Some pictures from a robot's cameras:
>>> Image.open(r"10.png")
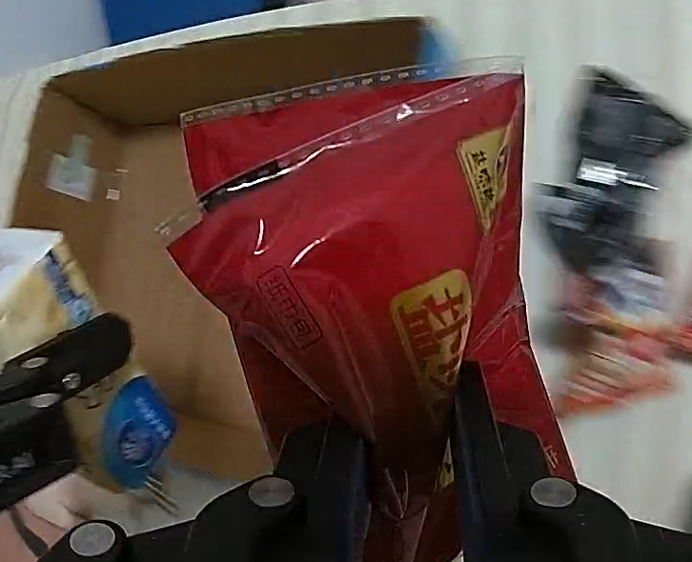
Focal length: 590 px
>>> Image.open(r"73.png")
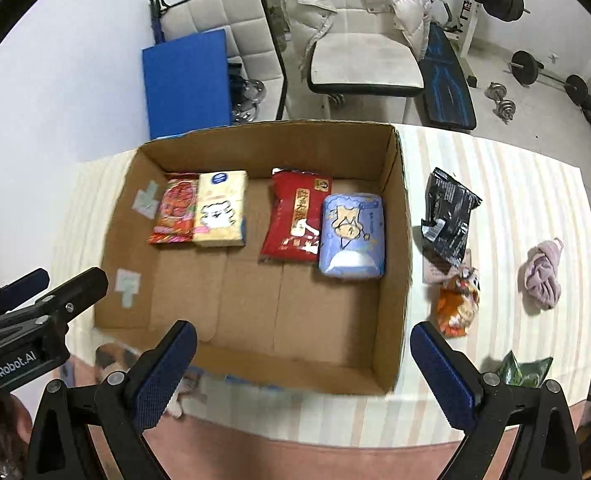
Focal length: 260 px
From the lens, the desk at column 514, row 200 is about 28.4 cm away.
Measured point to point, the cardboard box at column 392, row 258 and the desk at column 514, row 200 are 25.7 cm apart.
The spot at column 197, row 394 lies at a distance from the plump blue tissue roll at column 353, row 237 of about 29.8 cm.
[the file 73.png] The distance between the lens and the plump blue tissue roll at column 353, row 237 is 27.7 cm.
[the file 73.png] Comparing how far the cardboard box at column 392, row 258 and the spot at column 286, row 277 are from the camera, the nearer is the cardboard box at column 392, row 258.
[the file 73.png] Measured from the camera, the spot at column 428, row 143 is 32.9 cm away.
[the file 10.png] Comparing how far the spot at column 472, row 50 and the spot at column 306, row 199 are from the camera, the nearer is the spot at column 306, row 199.
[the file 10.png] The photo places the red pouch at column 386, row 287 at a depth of 9.0 cm.
